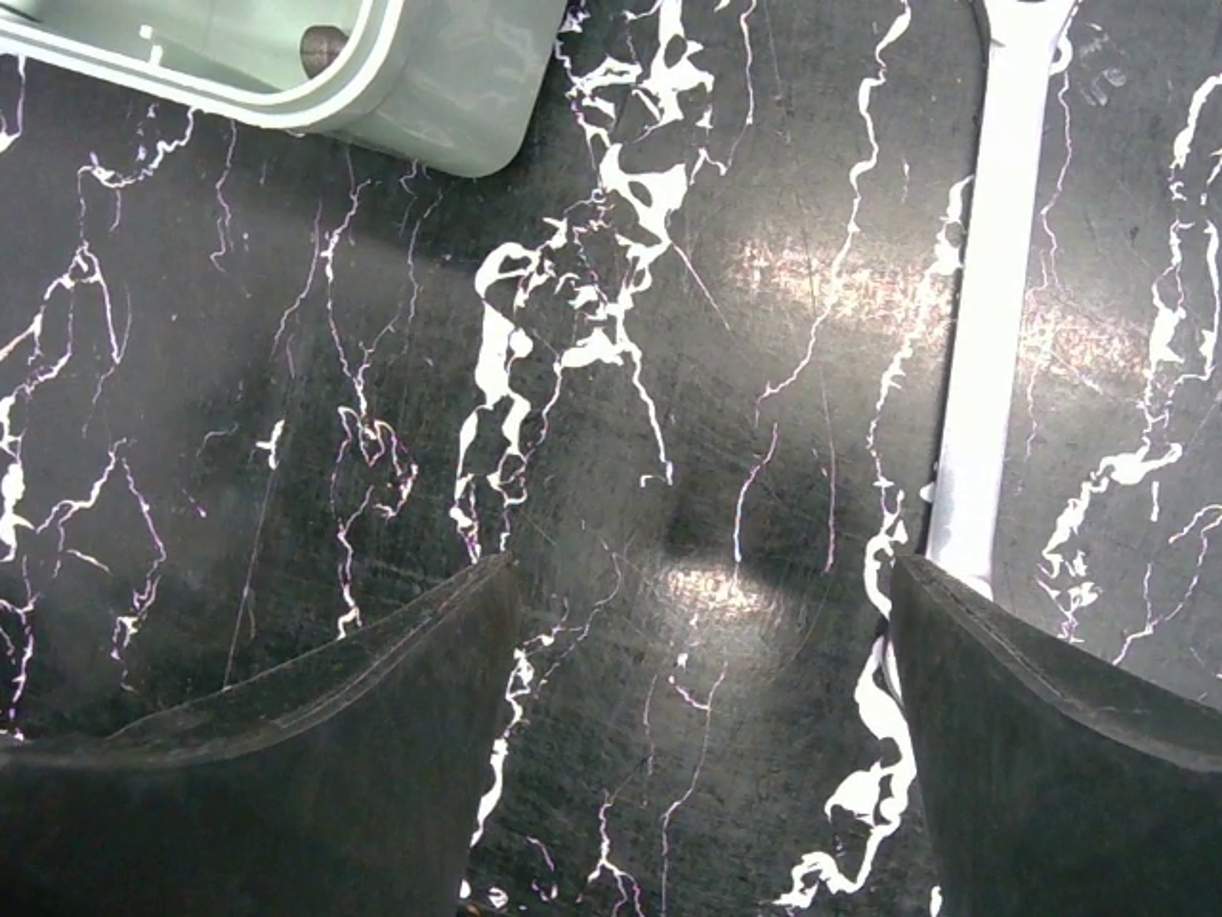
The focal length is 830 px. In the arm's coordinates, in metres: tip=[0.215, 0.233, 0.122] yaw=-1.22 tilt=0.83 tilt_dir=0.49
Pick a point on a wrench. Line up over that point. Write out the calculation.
Wrench: pixel (1005, 191)
Spot straight below the gripper: (736, 505)
Gap right in the picture ≈ 0.079 m
Gap up in the picture ≈ 0.090 m
Picture right, in the arm's axes = (cos(yaw), sin(yaw)) = (cos(-1.22), sin(-1.22)) = (0.344, -0.939)
Picture up, in the arm's axes = (-sin(yaw), cos(yaw)) = (0.939, 0.344)
Move = gap right · picture right + gap up · picture up = 0.079 · (0.344, -0.939) + 0.090 · (0.939, 0.344) = (0.112, -0.043) m
Target = tip + move = (0.215, 0.233) + (0.112, -0.043) = (0.327, 0.190) m
Distance to move = √(0.112² + (-0.043)²) = 0.120 m
Lined up before moving (within 0.02 m)? 0.120 ≥ 0.02, so no
